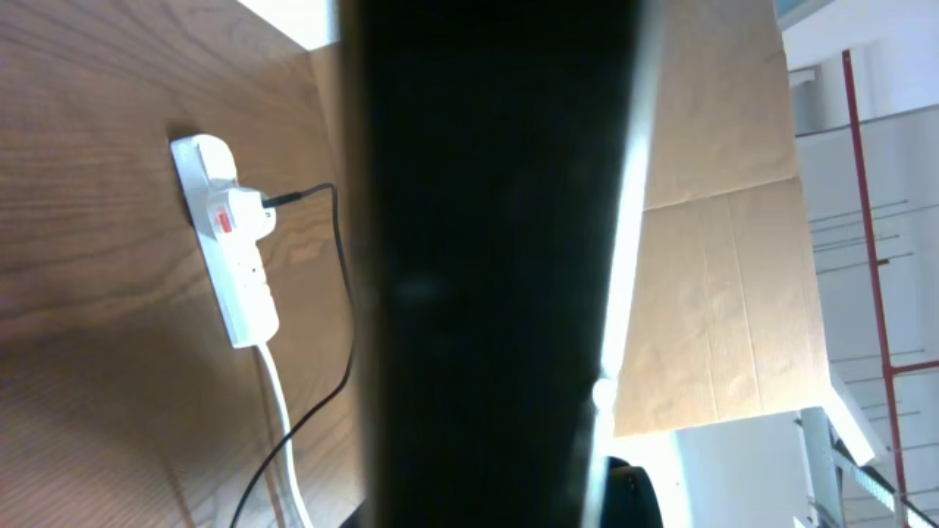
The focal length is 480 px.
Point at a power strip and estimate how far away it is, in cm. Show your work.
Position in the image: (232, 220)
Edges: (207, 135), (271, 336)
Apparent size = √((271 − 207)² + (336 − 135)²) = 211 px
Physical size ≈ 20.2 cm
Depth = focal length × physical size ÷ apparent size = 480 × 20.2 ÷ 211 = 46.0 cm
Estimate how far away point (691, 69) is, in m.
0.76
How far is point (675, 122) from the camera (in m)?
0.78
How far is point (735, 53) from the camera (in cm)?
75.1
